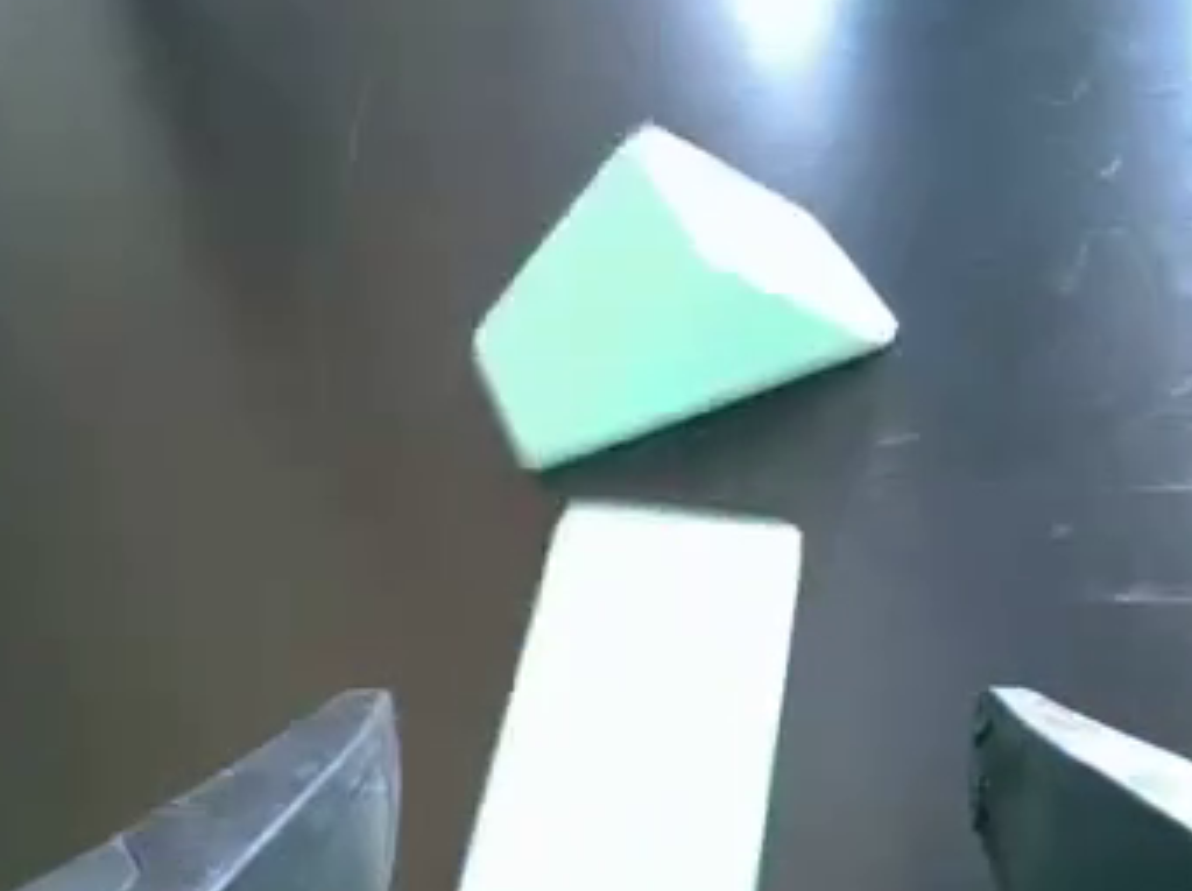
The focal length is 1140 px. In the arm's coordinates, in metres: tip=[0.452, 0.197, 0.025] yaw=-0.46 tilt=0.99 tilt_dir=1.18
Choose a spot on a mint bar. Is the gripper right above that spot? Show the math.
Mint bar: at (627, 780)
Spot straight below the gripper: (704, 801)
Gap right in the image ≈ -0.008 m
Gap up in the image ≈ 0.002 m
Image right, in the arm's axes = (cos(yaw), sin(yaw)) = (cos(-0.46), sin(-0.46)) = (0.896, -0.444)
Image up, in the arm's axes = (-sin(yaw), cos(yaw)) = (0.444, 0.896)
Move = gap right × image right + gap up × image up = -0.008 × (0.896, -0.444) + 0.002 × (0.444, 0.896) = (-0.006, 0.005) m
Target = tip + move = (0.452, 0.197) + (-0.006, 0.005) = (0.446, 0.202) m
Length of the move = √((-0.006)² + 0.005²) = 0.008 m
Lined up (within 0.02 m)? 0.008 < 0.02, so yes
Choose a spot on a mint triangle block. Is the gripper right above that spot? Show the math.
Mint triangle block: at (672, 295)
Spot straight below the gripper: (704, 801)
Gap right in the image ≈ 0.000 m
Gap up in the image ≈ 0.070 m
Image right, in the arm's axes = (cos(yaw), sin(yaw)) = (cos(-0.46), sin(-0.46)) = (0.896, -0.444)
Image up, in the arm's axes = (-sin(yaw), cos(yaw)) = (0.444, 0.896)
Move = gap right × image right + gap up × image up = 0.000 × (0.896, -0.444) + 0.070 × (0.444, 0.896) = (0.031, 0.063) m
Target = tip + move = (0.452, 0.197) + (0.031, 0.063) = (0.483, 0.260) m
Length of the move = √(0.031² + 0.063²) = 0.070 m
Lined up (within 0.02 m)? 0.070 ≥ 0.02, so no
